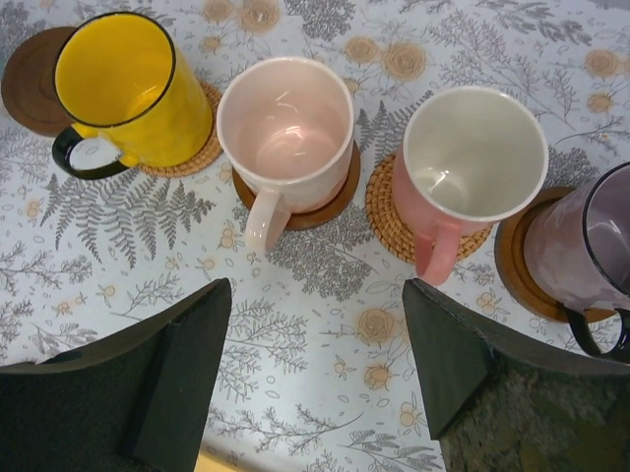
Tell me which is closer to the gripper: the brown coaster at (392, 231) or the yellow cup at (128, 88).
The brown coaster

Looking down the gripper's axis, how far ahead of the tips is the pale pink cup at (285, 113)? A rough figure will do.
19 cm

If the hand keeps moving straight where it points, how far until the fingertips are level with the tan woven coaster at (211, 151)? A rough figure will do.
19 cm

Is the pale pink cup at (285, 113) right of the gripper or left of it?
Left

